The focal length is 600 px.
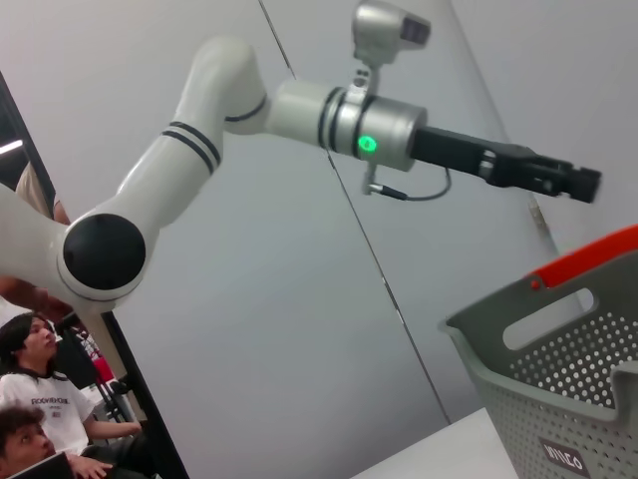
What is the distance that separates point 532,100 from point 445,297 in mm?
322

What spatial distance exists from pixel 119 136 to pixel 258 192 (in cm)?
23.8

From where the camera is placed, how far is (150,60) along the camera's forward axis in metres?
0.957

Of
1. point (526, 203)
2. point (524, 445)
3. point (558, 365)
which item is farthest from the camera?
point (526, 203)

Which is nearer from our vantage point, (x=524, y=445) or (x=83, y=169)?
(x=524, y=445)

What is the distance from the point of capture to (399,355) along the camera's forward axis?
0.965 metres

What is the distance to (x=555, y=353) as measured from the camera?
626mm

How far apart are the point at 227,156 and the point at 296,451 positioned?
485mm

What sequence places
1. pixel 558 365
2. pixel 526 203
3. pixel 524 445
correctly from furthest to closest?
pixel 526 203 > pixel 558 365 > pixel 524 445

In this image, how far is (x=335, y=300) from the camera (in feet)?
3.163

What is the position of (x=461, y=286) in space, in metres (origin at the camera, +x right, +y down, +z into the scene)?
(0.215, 0.068, 0.957)

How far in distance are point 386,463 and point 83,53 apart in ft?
2.526

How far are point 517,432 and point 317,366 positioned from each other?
50.5cm

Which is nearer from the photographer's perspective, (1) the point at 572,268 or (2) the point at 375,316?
(1) the point at 572,268

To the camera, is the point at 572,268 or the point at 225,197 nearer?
the point at 572,268

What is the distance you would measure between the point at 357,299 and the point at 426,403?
198 mm

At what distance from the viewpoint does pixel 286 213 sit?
961 mm

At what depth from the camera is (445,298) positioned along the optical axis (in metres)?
0.959

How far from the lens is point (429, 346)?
3.159ft

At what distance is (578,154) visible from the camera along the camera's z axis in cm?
80.9

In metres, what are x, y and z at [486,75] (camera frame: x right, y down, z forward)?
(0.246, -0.256, 0.924)

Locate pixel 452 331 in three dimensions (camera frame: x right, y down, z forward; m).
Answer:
(0.116, 0.081, 0.553)

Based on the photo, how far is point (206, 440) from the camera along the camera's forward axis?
3.207 feet
